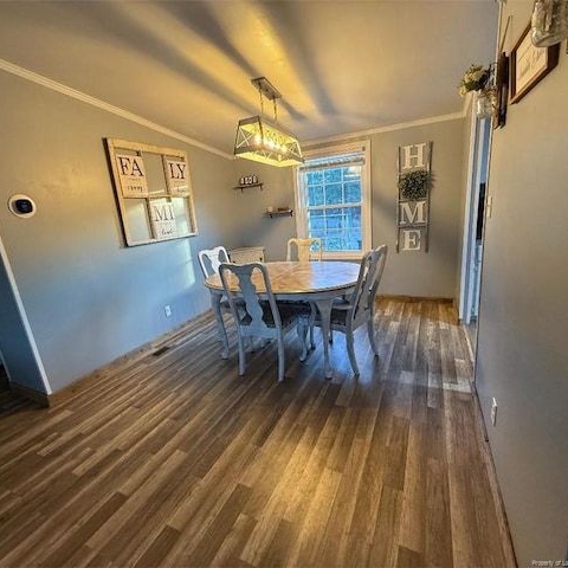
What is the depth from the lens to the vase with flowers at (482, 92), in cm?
156.3
